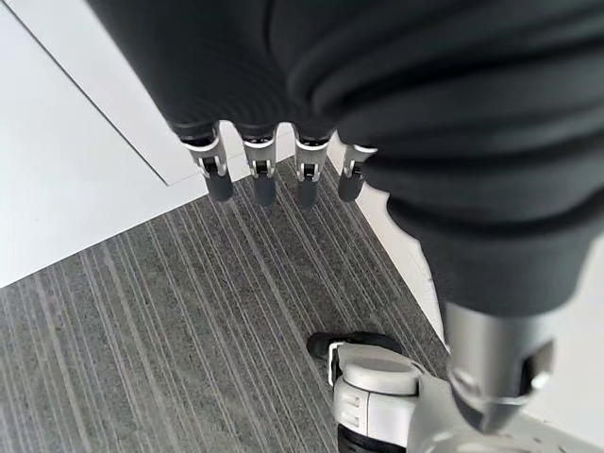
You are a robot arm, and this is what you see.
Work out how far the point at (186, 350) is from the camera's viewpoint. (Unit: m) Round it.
0.64
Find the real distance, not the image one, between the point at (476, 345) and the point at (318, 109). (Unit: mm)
69
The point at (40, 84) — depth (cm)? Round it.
30
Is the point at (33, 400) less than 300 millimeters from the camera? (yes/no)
No.
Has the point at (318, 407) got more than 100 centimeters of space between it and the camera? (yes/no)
No.
